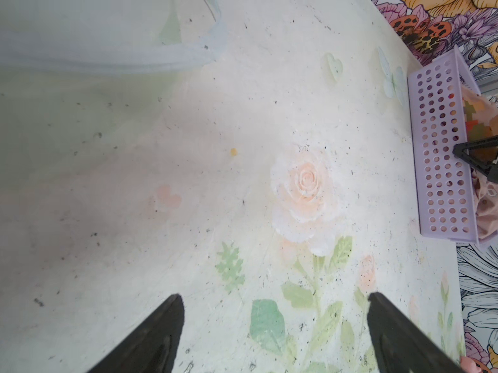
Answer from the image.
sideways alignment to the basket at pixel (444, 181): right 30.1 centimetres
approach-axis distance from the gripper tips to the basket at pixel (444, 181): 28.0 centimetres
